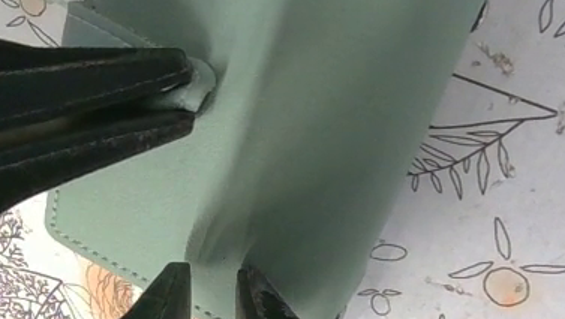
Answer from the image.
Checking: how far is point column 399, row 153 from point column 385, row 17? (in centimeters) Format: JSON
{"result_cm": 2.8}

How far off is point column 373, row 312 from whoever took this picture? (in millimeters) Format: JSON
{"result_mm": 156}

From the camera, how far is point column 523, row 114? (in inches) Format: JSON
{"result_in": 5.1}

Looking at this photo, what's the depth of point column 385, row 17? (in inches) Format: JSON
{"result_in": 5.3}

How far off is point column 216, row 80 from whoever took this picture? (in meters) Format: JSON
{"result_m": 0.150}

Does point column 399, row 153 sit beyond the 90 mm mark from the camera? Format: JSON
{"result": true}

